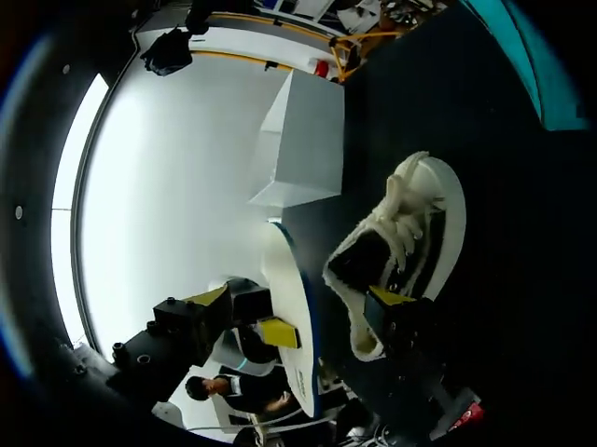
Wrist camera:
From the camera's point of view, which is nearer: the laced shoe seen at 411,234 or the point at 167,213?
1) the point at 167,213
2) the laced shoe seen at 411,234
2
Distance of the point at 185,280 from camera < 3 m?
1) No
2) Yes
2
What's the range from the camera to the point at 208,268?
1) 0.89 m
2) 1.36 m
2
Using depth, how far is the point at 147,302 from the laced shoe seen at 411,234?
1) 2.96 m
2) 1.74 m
2
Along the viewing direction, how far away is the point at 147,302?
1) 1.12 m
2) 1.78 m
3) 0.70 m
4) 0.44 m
1
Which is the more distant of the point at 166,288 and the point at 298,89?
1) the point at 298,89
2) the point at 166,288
2
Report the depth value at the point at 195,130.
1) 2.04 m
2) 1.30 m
2
